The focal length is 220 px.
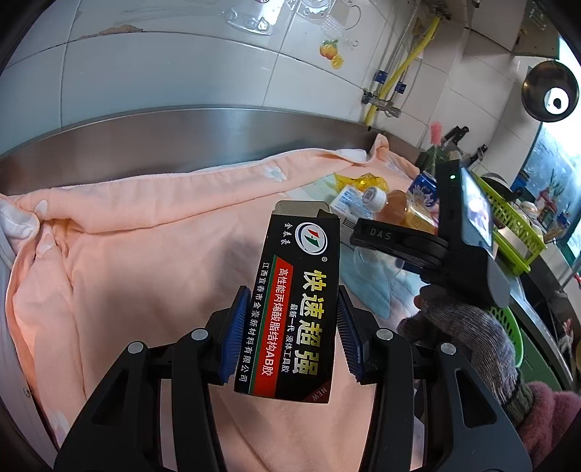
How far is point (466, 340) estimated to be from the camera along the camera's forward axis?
0.336 ft

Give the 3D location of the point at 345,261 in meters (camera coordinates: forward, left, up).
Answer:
(0.282, -0.069, -0.034)

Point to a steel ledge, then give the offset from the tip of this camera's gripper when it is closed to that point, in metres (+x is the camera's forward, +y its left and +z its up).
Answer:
[181, 141], offset (0.128, 0.149, 0.161)

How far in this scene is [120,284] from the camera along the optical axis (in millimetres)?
158

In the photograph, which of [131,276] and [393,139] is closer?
[131,276]

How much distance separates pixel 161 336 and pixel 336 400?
150 mm

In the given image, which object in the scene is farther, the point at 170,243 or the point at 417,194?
the point at 417,194

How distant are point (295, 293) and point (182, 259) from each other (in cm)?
14.8

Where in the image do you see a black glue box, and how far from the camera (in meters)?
(294,297), 0.106 meters

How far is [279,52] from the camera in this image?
0.930 feet

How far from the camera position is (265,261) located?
4.68 inches

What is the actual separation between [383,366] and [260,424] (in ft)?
0.39

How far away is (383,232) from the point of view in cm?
17.0

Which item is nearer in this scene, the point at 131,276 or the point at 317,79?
the point at 131,276

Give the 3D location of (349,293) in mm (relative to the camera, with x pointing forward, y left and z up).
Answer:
(241, -65, -66)

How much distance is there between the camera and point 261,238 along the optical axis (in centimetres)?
26.6

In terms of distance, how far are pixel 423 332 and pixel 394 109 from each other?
732mm

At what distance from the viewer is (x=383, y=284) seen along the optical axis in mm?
272

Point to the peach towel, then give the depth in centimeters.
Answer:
(145,261), 18.6 centimeters

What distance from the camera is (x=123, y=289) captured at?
155 millimetres
